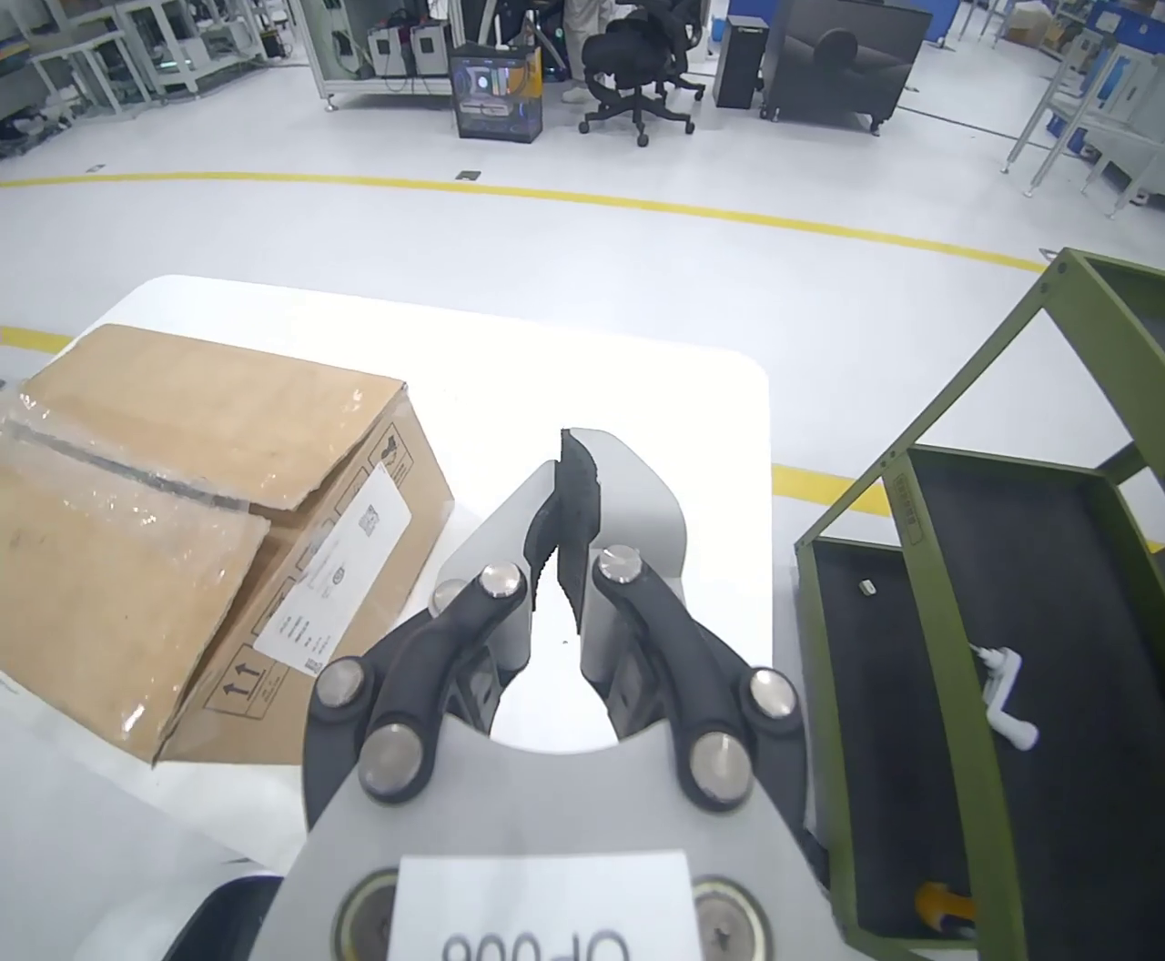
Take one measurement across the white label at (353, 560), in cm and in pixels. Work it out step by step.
Physical span ≈ 12.8 cm
Edge pixels: (283, 662), (400, 493)
Span in pixels = √((400 − 283)² + (662 − 493)²) = 206 px
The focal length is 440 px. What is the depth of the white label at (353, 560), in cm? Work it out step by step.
Depth = focal length × physical span ÷ span in pixels = 440 × 12.8 ÷ 206 = 27.3 cm
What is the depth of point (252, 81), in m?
3.402
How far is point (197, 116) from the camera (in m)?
2.952
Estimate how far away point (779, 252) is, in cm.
178.2
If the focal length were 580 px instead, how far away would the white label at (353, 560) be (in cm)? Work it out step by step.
Depth = focal length × physical span ÷ span in pixels = 580 × 12.8 ÷ 206 = 36.0 cm
